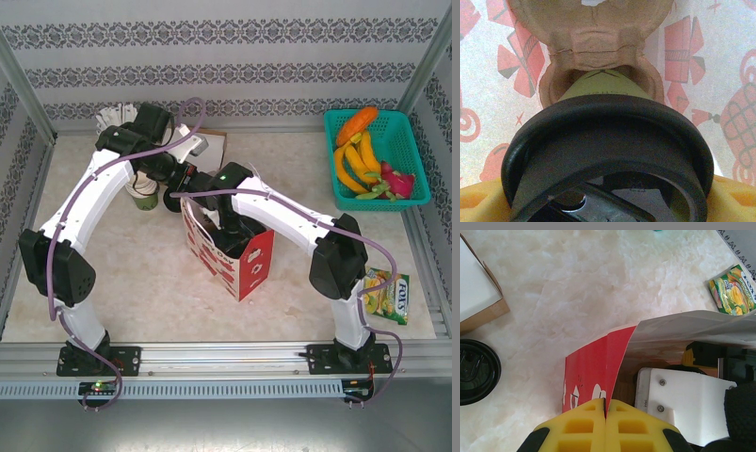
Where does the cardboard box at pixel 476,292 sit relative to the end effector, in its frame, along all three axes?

Left by 183 millimeters, up by 24 millimeters, forward by 187 millimeters.

